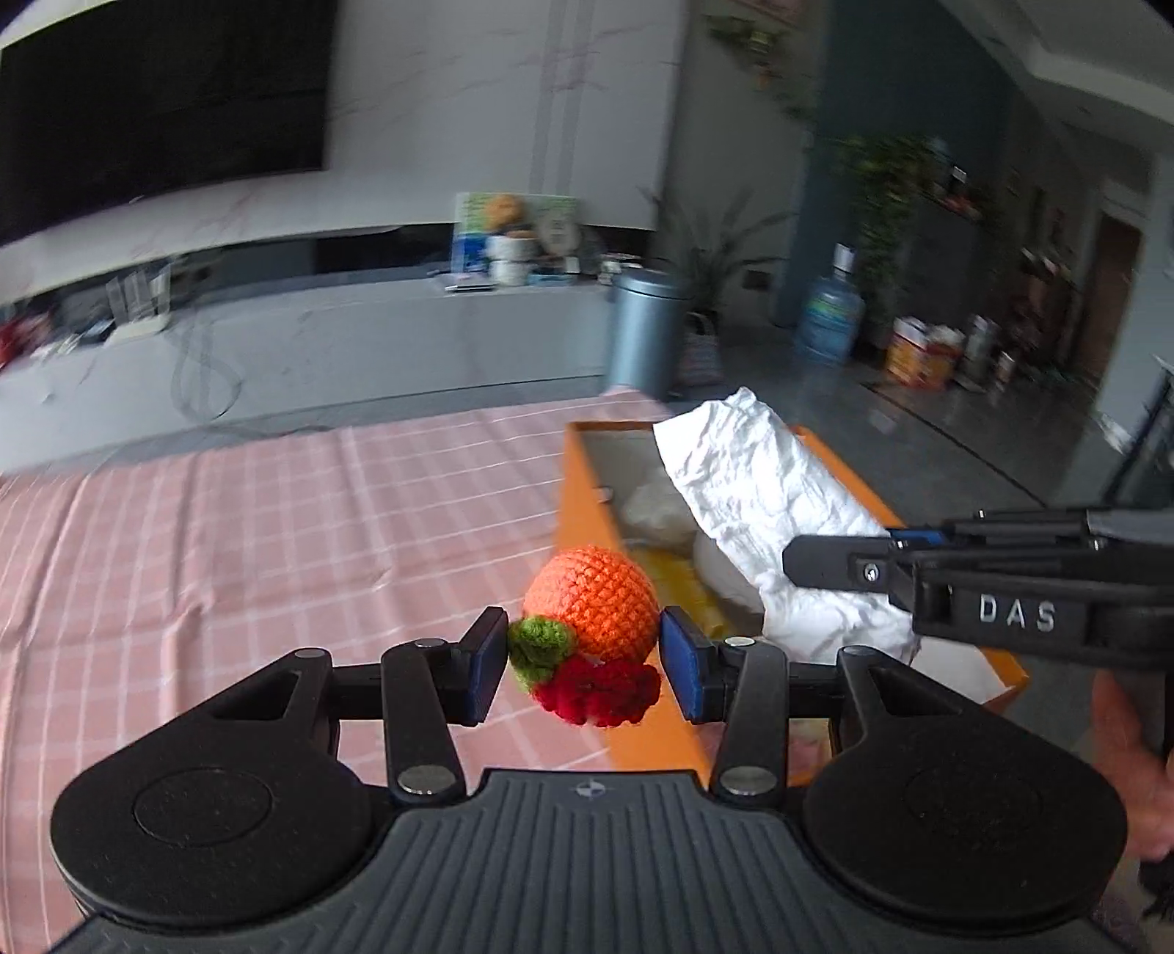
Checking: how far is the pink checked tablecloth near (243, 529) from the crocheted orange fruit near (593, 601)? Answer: roughly 42.3 cm
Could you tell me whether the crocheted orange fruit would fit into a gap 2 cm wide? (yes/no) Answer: No
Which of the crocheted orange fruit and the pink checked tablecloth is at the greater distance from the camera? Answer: The pink checked tablecloth is farther.
